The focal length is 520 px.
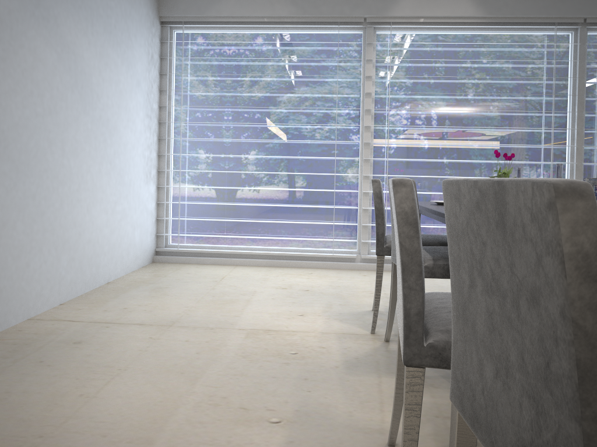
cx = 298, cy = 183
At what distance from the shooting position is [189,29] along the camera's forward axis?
4523mm

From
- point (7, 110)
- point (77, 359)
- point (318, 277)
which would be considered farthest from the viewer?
point (318, 277)

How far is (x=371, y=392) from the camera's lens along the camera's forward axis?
1.82 metres

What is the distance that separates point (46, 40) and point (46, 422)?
1978mm

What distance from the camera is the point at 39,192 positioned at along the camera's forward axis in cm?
270

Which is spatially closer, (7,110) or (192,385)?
(192,385)

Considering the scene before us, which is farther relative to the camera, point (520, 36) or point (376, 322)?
point (520, 36)

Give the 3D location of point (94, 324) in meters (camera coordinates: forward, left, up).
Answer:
(2.57, 1.02, -0.71)

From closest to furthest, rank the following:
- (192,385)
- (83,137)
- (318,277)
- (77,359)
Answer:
(192,385) < (77,359) < (83,137) < (318,277)

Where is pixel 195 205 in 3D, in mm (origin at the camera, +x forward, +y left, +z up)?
(4569, 917, -197)

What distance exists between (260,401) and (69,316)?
1433 mm

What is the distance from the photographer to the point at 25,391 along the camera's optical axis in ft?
5.77

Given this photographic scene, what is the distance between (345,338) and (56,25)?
89.0 inches

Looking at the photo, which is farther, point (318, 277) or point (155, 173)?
point (155, 173)

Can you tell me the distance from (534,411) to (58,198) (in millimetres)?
2829

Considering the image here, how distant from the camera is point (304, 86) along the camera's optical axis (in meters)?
4.49

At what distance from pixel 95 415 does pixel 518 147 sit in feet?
12.7

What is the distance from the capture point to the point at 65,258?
2977 mm

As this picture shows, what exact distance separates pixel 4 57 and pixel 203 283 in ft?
6.22

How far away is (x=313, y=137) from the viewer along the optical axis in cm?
449

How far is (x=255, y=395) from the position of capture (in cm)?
178

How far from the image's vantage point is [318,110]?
448 cm

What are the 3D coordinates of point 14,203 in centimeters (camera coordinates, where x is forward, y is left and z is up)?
(249, 137, -10)
